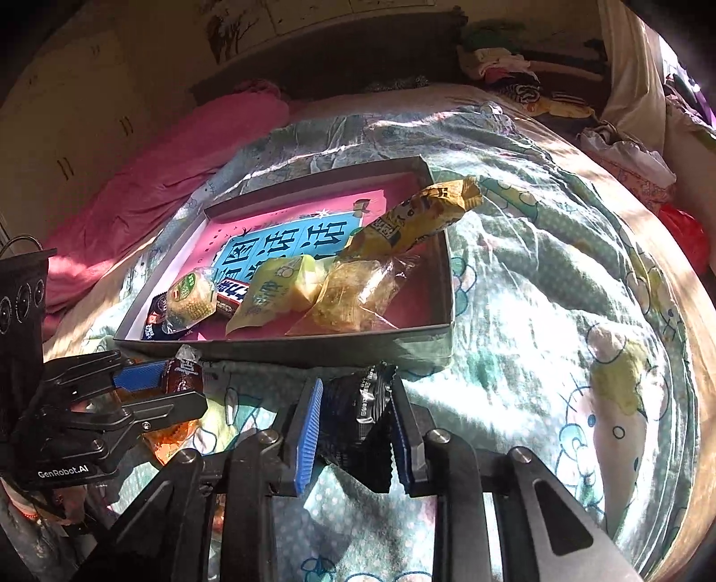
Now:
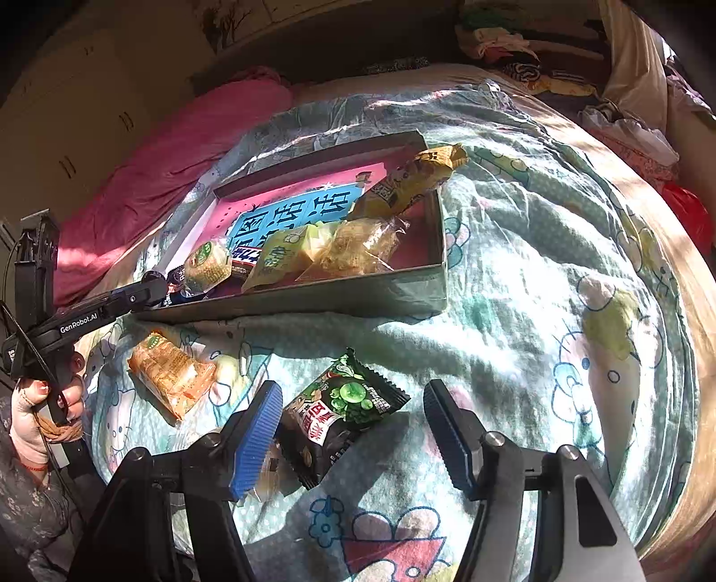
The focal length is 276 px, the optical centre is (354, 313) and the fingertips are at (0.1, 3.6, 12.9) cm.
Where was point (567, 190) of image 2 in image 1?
[577, 227]
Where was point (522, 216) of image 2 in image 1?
[532, 258]
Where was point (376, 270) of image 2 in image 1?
[374, 327]
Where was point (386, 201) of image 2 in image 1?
[387, 240]
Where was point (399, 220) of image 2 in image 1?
[399, 262]
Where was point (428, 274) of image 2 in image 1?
[434, 334]
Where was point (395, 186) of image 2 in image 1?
[398, 223]
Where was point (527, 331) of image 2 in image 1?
[534, 392]
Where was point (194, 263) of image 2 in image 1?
[177, 296]
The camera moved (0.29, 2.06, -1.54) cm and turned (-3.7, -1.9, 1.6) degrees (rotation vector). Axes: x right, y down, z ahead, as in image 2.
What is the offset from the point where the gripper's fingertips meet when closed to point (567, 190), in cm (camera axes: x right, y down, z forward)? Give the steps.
Same point in image 1: (577, 227)
Lens distortion: significant, but it mostly cancels in the depth
Corrected for the turn = (577, 227) rotated by (3.7, 1.9, -1.6) degrees = (595, 198)
Disparity in x = 595 - 567 = 28 px
Pixels from centre = 595 - 354 = 241 px
Depth = (focal length * move right - pixels from centre * move ahead) / disparity = (276 * 0.29 - 241 * (-1.54)) / 28 = (80.04 - (-371.14)) / 28 = 451.18 / 28 = 16.1 cm
Right of the camera ~ 17.7 cm
Down from the camera ~ -10.3 cm
Offset = (right, down, depth) - fingertips = (17.7, -10.3, 16.1) - (0.1, 3.6, 12.9) = (17.6, -13.9, 3.2) cm
Between the fingers? no
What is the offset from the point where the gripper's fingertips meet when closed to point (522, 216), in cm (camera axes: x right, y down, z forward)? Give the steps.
Same point in image 1: (532, 258)
Lens distortion: too large to triangulate
Depth ~ 17.6 cm
Right of the camera ~ 13.1 cm
Down from the camera ~ -7.5 cm
Offset = (right, down, depth) - fingertips = (13.1, -7.5, 17.6) - (0.1, 3.6, 12.9) = (13.0, -11.1, 4.7) cm
Between the fingers? no
